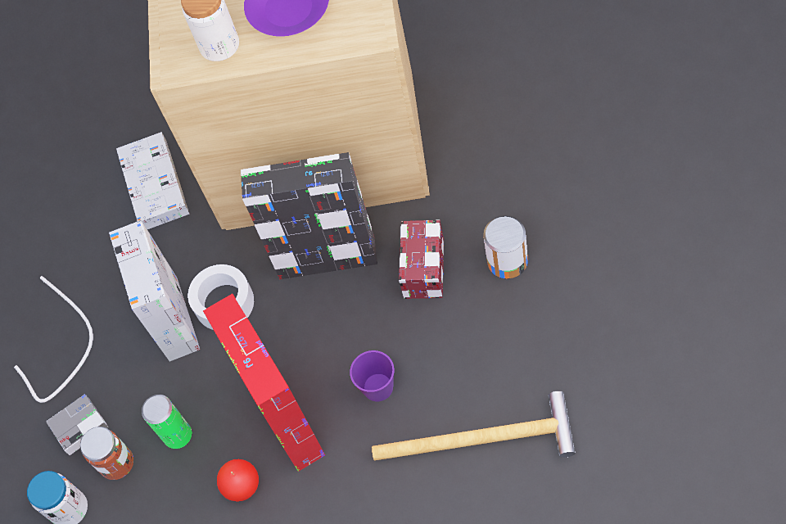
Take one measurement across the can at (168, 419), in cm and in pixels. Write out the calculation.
Real span ≈ 5.0 cm
Edges: (155, 431), (178, 411)
Span in pixels = √((178 - 155)² + (431 - 411)²) = 30 px
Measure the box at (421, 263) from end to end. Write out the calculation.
Real span ≈ 13.9 cm
Edges: (421, 220), (421, 297)
Span in pixels = 297 - 220 = 77 px
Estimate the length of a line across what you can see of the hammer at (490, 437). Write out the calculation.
Real span ≈ 33.7 cm
Edges: (374, 460), (569, 422)
Span in pixels = √((569 - 374)² + (460 - 422)²) = 199 px
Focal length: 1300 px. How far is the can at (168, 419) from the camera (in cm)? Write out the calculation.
Depth = focal length · real span / span in pixels = 1300 · 5.0 / 30 = 216.7 cm
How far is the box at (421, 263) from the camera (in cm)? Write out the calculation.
Depth = focal length · real span / span in pixels = 1300 · 13.9 / 77 = 234.7 cm
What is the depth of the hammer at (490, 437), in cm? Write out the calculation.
Depth = focal length · real span / span in pixels = 1300 · 33.7 / 199 = 220.2 cm
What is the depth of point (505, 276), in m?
2.35
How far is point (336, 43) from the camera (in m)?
2.08
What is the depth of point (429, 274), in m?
2.30
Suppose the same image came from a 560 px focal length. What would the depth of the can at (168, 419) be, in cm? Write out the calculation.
Depth = focal length · real span / span in pixels = 560 · 5.0 / 30 = 93.3 cm
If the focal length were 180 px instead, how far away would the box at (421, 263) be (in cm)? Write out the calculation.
Depth = focal length · real span / span in pixels = 180 · 13.9 / 77 = 32.5 cm
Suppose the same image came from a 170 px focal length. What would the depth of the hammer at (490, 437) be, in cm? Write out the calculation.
Depth = focal length · real span / span in pixels = 170 · 33.7 / 199 = 28.8 cm
